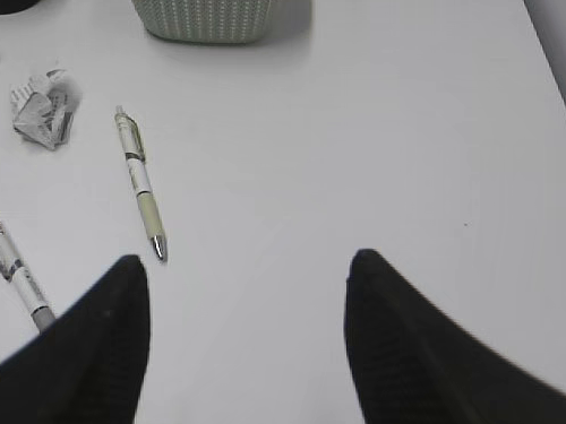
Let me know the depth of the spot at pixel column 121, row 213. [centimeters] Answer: 39 centimeters
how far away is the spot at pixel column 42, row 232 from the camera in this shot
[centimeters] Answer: 38 centimeters
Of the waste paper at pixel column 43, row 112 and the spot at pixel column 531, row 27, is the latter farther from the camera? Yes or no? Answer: Yes
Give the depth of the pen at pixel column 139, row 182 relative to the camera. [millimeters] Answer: 400 millimeters
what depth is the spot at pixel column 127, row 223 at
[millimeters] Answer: 390 millimeters
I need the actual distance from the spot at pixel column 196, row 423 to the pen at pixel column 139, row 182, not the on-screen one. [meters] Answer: 0.17 meters
